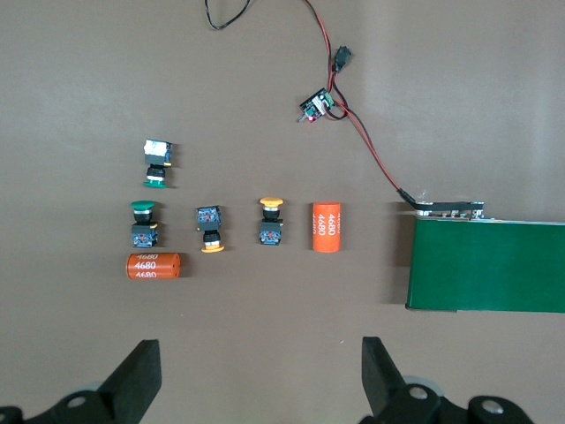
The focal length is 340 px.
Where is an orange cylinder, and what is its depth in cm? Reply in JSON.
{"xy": [327, 212], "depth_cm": 56.1}
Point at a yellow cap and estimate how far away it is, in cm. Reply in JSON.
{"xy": [269, 202], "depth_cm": 57.2}
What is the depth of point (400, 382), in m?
0.12
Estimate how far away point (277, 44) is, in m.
0.56
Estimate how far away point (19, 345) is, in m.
0.65
